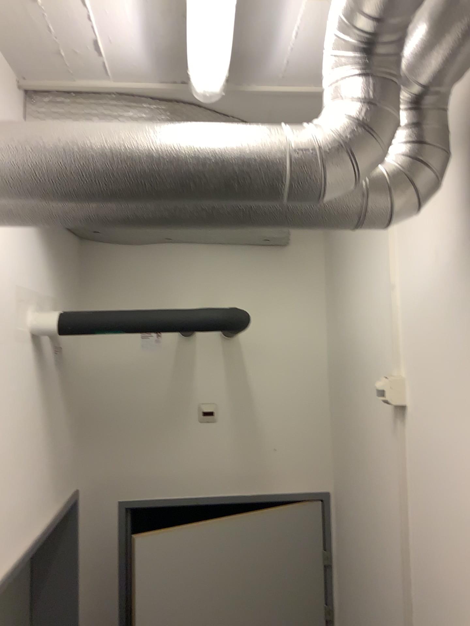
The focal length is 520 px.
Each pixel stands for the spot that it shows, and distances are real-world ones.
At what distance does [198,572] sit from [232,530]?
0.71 ft

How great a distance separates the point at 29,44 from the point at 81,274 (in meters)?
1.15

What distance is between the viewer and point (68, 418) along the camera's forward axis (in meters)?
2.37

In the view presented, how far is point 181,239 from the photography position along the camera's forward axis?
2504mm

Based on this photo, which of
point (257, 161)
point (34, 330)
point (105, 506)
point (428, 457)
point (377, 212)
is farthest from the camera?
point (105, 506)

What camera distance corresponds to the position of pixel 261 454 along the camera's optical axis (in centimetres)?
250

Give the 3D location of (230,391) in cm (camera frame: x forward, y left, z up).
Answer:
(251, 2, -41)

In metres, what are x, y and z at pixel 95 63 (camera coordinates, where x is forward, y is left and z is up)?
(1.56, 0.42, 0.73)

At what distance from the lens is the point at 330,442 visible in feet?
8.13

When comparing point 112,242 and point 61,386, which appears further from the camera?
point 112,242

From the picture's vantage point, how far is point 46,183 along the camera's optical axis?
0.92 meters

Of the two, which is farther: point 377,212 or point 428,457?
point 428,457

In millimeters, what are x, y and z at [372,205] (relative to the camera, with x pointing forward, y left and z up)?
(1119, -297, 217)

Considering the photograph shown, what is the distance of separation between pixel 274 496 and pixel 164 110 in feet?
5.63

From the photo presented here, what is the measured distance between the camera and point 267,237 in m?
2.57

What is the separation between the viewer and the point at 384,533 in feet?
5.72

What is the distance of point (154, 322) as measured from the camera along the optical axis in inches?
68.1

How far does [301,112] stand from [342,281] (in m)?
0.74

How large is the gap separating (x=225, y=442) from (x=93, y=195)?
175 centimetres

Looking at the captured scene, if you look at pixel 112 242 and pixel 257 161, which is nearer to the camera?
pixel 257 161

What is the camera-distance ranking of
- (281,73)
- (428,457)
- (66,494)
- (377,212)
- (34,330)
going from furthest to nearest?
(66,494) → (34,330) → (281,73) → (428,457) → (377,212)

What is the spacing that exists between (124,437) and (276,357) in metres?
0.81

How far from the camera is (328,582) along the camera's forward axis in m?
2.45
